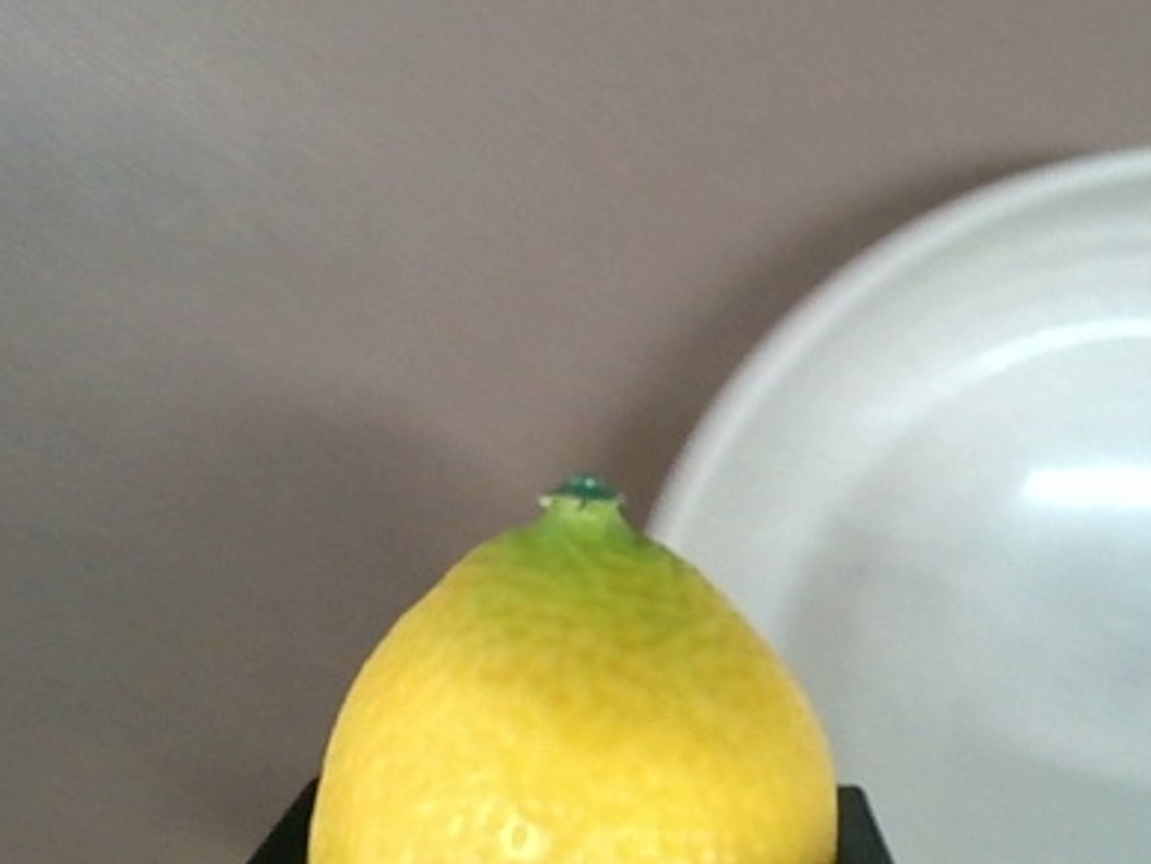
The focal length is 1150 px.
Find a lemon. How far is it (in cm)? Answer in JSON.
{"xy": [572, 844], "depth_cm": 10.9}
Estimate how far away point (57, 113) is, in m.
0.205
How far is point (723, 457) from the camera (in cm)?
19.6
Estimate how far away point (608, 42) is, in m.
0.207
